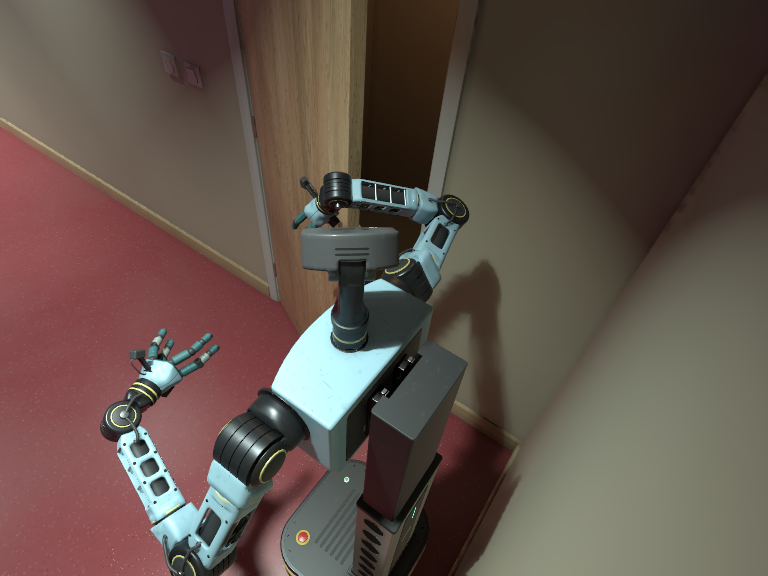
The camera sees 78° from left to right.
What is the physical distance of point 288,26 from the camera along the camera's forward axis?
48.91 inches

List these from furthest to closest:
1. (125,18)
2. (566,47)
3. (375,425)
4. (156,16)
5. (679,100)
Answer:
(125,18), (156,16), (566,47), (679,100), (375,425)

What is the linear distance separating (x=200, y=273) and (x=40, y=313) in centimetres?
80.7

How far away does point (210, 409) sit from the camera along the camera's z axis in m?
2.17

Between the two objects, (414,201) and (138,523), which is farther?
(138,523)

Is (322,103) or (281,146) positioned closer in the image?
(322,103)

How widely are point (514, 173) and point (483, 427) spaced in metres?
1.27

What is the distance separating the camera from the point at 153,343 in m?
1.07

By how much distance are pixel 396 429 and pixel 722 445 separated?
0.55m

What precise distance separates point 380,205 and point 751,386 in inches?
36.79

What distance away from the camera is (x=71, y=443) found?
6.635ft

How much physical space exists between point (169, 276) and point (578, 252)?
2234 millimetres

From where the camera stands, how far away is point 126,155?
267.0 centimetres

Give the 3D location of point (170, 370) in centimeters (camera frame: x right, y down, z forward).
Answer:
(-45.0, 17.4, 99.8)

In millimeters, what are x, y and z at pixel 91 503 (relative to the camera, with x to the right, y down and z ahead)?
(-1155, 851, 1869)

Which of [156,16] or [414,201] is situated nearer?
[414,201]

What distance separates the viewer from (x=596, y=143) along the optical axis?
1143 millimetres

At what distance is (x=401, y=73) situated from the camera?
2.79 metres

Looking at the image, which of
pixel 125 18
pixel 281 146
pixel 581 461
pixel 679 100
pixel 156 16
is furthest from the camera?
pixel 125 18

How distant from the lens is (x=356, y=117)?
3.683 ft

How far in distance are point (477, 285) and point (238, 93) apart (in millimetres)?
1140

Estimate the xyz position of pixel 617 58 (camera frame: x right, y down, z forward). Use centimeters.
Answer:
(50.1, -49.2, 101.4)

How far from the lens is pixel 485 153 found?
133.5cm
